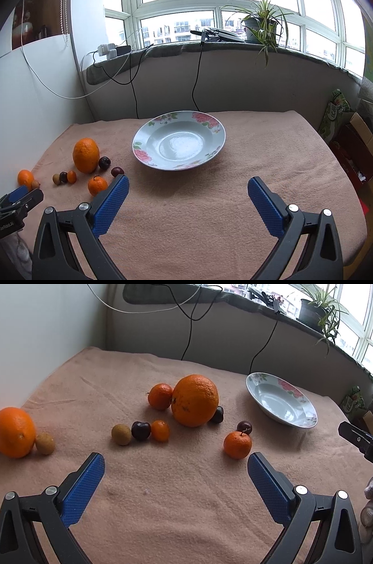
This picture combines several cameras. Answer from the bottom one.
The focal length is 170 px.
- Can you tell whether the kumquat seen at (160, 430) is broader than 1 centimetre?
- Yes.
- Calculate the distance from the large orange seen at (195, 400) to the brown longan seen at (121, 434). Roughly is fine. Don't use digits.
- Ten centimetres.
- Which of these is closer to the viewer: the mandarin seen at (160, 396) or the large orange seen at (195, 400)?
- The large orange.
